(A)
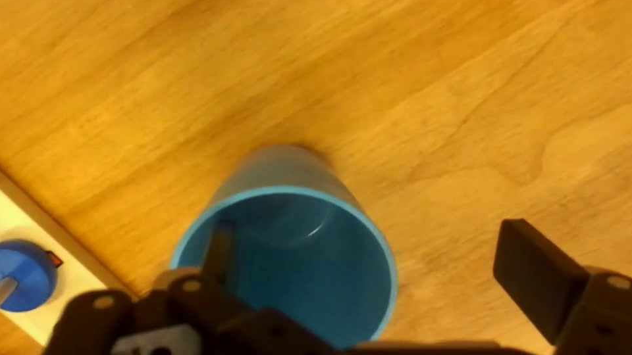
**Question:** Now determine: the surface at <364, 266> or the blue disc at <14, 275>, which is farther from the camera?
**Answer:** the blue disc at <14, 275>

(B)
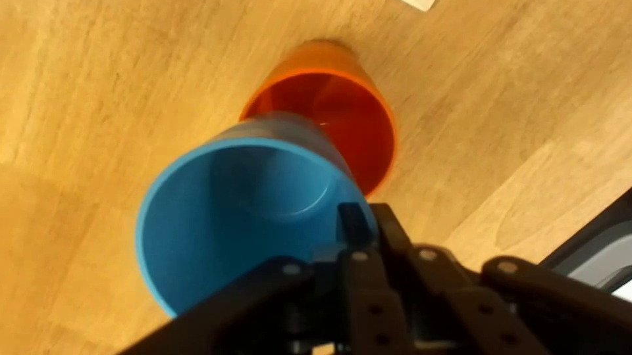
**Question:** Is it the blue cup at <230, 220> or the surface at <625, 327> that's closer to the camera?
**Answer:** the surface at <625, 327>

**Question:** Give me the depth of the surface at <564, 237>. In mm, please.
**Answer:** around 354 mm

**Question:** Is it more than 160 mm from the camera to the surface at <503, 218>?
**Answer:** yes

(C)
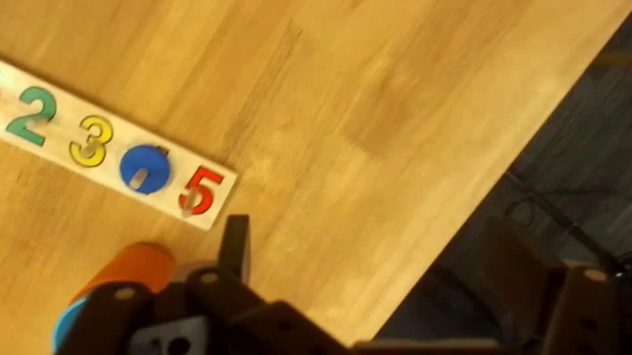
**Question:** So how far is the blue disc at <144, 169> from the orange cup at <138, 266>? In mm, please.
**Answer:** around 73 mm

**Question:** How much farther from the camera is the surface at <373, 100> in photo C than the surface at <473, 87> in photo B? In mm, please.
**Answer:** 90 mm

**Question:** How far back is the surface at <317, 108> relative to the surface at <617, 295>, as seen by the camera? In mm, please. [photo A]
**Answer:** around 109 mm

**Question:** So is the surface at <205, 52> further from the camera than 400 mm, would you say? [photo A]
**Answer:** no

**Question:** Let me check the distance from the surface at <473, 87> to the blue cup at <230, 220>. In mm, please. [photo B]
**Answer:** around 172 mm

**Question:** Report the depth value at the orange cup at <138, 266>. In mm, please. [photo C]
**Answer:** around 347 mm

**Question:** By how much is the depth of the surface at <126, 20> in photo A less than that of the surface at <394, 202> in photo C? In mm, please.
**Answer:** 210 mm

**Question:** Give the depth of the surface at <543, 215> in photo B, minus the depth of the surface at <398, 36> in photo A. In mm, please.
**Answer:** 129 mm

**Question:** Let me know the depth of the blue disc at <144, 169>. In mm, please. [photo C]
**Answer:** around 358 mm

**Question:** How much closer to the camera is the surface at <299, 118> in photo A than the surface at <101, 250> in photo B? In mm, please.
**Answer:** 149 mm

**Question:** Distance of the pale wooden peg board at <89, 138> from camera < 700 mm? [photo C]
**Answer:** yes

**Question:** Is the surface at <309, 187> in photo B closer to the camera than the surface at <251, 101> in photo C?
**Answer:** yes

